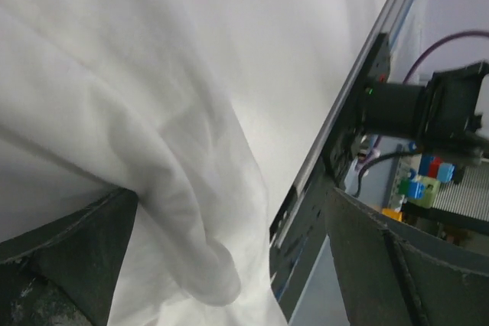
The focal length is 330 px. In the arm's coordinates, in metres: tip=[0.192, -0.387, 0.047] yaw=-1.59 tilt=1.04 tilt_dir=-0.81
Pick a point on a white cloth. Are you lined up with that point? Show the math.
White cloth: at (73, 66)
Where the gripper would land if lowered straight down: (188, 180)
Error right in the image ≈ -0.052 m
Error up in the image ≈ 0.054 m
Image right, in the arm's axes = (cos(yaw), sin(yaw)) = (cos(-1.59), sin(-1.59)) = (-0.019, -1.000)
Image up, in the arm's axes = (-sin(yaw), cos(yaw)) = (1.000, -0.019)
Move = error right · image right + error up · image up = -0.052 · (-0.019, -1.000) + 0.054 · (1.000, -0.019) = (0.055, 0.051) m
Goal = tip + move = (0.192, -0.387) + (0.055, 0.051) = (0.247, -0.336) m
Distance to move = √(0.055² + 0.051²) = 0.075 m
Lined up (within 0.02 m)? 0.075 ≥ 0.02, so no
